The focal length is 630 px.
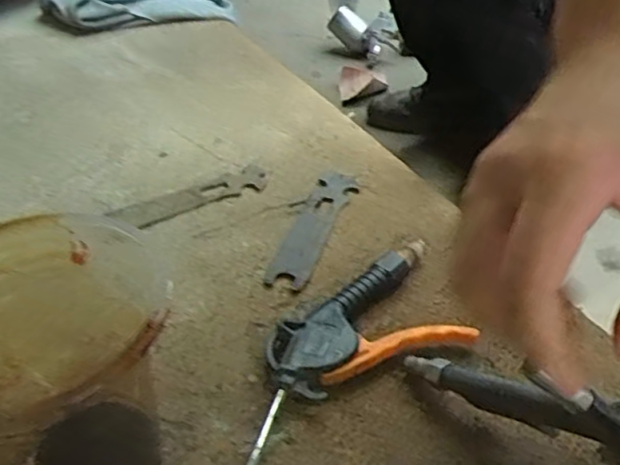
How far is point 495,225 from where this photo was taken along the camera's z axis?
238 mm

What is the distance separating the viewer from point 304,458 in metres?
0.345

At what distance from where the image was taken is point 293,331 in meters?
0.396

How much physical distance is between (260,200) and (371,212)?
0.301ft

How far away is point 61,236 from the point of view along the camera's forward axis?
0.959ft

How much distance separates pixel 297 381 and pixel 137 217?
22.0 centimetres

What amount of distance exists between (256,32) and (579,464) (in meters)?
1.589

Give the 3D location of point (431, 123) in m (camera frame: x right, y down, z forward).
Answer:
(0.235, -0.210, 1.221)

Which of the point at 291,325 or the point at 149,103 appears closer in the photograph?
the point at 291,325

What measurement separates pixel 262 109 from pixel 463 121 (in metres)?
0.636

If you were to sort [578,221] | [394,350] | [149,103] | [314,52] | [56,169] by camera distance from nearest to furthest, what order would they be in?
[578,221], [394,350], [56,169], [149,103], [314,52]

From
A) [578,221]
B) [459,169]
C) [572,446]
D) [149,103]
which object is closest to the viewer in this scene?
[578,221]

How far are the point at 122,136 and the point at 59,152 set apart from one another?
6.0 centimetres

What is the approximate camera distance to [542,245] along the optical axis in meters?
0.217

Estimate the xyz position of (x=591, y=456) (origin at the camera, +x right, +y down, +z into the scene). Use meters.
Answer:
(0.151, 0.120, 0.339)

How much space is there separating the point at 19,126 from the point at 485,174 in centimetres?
53.1

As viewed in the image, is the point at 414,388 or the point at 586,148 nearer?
the point at 586,148

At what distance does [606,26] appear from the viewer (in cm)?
25.6

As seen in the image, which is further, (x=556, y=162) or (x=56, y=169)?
(x=56, y=169)

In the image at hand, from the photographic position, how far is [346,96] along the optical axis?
1.434 metres

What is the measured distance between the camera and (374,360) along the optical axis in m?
0.380

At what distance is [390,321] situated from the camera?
419 mm

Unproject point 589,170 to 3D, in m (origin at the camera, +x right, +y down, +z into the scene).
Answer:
(0.096, -0.021, 0.217)
